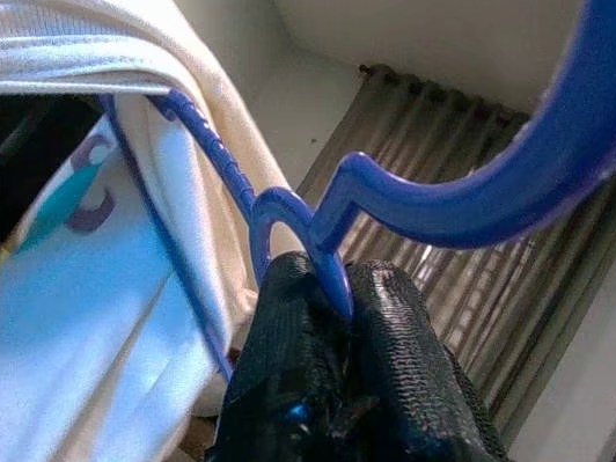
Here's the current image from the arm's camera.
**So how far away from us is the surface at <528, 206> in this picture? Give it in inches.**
~2.4 in.

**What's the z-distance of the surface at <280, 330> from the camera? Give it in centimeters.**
~6.7 cm.

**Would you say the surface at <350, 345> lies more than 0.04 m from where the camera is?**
Yes.

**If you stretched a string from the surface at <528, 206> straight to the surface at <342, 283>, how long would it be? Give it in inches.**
~1.2 in.

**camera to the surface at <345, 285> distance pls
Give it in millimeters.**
~77 mm.

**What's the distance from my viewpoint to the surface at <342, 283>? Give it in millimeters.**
~77 mm.

